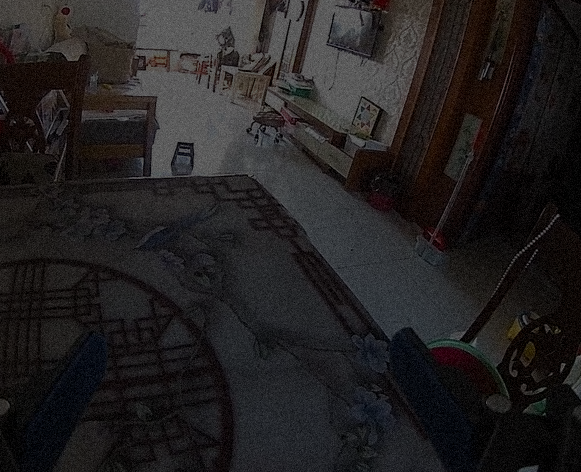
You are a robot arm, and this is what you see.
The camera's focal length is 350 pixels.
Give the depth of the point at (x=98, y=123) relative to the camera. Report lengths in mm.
~1842 mm
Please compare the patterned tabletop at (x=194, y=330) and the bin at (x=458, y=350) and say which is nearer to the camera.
the patterned tabletop
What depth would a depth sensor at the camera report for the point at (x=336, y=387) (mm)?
~379 mm
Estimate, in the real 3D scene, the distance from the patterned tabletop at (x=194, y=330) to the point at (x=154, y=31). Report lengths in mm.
~5390 mm
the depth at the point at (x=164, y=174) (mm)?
~2322 mm
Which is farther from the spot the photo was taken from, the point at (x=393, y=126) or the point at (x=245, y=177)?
the point at (x=393, y=126)
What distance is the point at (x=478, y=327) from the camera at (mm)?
~719 mm
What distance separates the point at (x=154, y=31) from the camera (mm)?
~4302 mm
